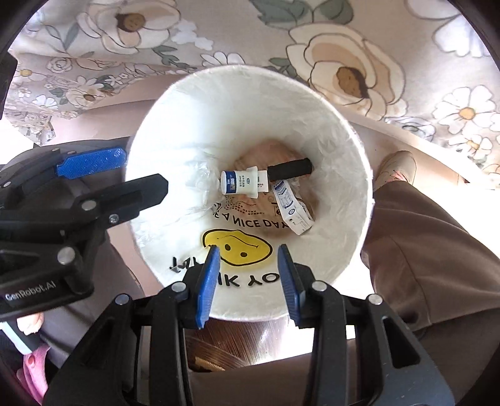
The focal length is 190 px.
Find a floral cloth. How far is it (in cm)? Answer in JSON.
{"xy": [344, 62], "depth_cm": 8.4}
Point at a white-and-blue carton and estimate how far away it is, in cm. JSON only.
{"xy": [289, 206], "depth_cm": 31.7}
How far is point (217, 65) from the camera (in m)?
0.146
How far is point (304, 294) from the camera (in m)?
0.075
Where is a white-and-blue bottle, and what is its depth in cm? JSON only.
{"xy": [239, 184], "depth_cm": 35.7}
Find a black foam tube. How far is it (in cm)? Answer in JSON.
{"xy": [289, 169], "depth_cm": 37.0}
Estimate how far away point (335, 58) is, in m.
0.085
